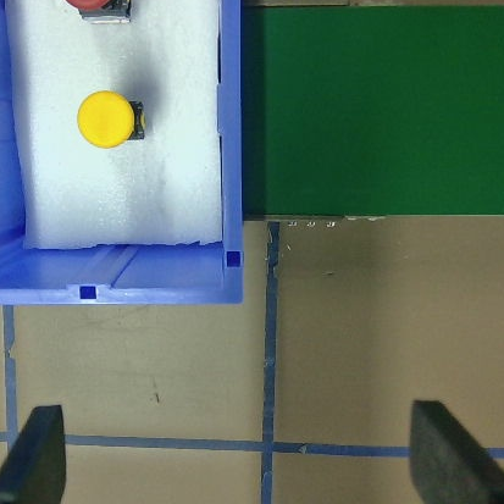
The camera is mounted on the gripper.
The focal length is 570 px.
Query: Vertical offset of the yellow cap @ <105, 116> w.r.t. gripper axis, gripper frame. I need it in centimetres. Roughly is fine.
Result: 10 centimetres up
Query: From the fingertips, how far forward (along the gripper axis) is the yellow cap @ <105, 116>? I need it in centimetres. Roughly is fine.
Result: approx. 23 centimetres
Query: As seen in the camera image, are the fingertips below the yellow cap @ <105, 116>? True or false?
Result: true
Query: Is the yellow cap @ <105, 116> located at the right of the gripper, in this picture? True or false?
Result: false
